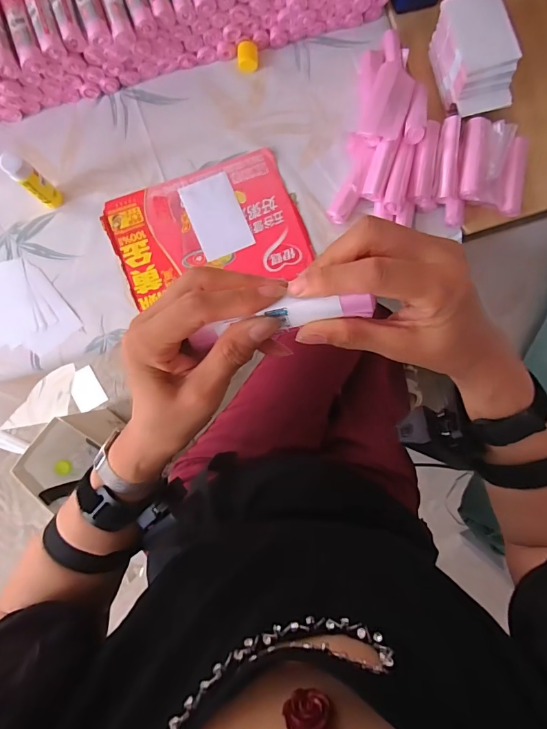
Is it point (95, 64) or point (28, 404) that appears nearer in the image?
point (95, 64)

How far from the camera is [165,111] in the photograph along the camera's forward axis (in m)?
0.62

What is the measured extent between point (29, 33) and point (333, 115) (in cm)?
43.5

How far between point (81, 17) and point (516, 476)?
73.3 centimetres

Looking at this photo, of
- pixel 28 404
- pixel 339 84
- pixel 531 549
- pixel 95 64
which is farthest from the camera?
pixel 28 404

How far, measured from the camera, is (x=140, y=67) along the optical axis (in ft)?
1.97

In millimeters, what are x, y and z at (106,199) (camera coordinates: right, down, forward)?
(-255, -253, 612)

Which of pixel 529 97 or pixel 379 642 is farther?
pixel 529 97

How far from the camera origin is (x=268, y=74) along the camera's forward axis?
0.64 meters

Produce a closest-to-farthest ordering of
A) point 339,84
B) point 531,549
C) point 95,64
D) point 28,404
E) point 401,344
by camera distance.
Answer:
point 401,344
point 531,549
point 95,64
point 339,84
point 28,404

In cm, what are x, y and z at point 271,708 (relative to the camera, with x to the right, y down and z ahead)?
(-0.1, 16.1, 19.2)

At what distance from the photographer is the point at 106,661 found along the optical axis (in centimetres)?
23.9

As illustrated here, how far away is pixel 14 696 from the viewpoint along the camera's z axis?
8.51 inches

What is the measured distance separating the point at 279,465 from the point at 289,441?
0.08 meters

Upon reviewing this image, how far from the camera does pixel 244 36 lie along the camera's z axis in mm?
603

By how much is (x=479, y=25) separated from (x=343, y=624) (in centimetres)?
75.6

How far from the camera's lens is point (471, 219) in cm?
63.1

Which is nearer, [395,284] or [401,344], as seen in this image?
[395,284]

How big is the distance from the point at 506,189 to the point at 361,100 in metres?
0.27

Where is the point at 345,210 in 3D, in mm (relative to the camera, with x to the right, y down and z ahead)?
(112, -237, 607)

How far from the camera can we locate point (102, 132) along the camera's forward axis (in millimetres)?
617

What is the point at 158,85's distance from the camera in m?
0.62

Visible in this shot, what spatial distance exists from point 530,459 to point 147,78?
0.72 m
